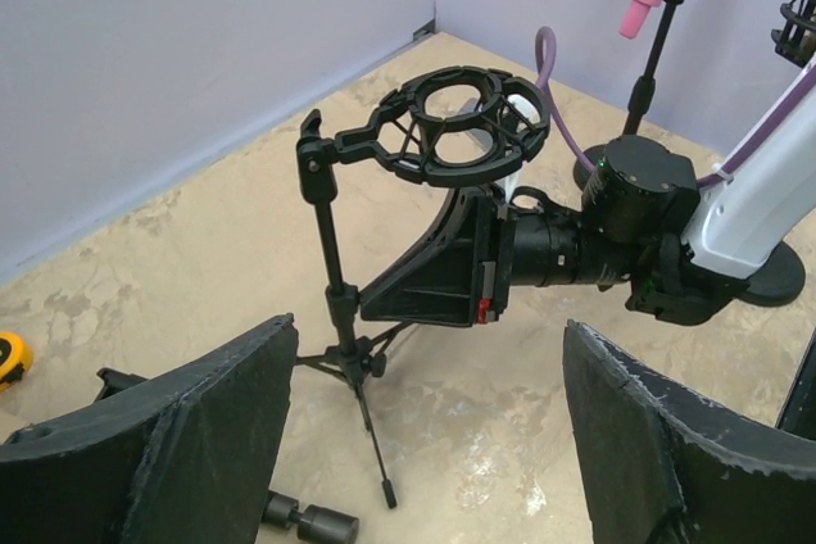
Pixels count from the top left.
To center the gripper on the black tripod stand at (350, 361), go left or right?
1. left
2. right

1

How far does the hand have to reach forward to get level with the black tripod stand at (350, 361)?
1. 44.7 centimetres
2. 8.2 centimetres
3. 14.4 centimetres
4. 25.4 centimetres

3

